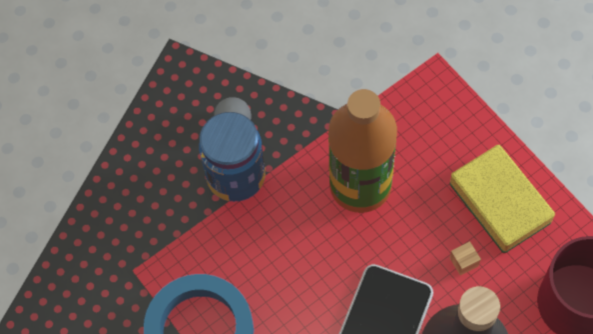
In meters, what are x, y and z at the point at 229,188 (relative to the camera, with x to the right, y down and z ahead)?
(-0.069, 0.022, 1.273)

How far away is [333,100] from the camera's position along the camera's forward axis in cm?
207.8

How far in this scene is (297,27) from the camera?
7.009 ft

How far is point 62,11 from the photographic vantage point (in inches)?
85.24

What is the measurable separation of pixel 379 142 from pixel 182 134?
0.877 feet

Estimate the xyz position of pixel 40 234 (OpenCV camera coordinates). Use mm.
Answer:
(-414, 109, 1997)

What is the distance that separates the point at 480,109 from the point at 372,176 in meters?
0.191

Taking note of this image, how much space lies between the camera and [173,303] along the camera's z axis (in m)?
1.254

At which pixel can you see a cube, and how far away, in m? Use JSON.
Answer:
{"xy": [464, 258], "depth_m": 1.256}

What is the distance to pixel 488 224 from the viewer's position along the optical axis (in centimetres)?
126.7

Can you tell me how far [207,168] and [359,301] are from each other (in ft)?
0.669

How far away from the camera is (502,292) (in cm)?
126.2

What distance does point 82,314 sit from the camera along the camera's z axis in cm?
126.8

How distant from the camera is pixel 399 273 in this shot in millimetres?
1267
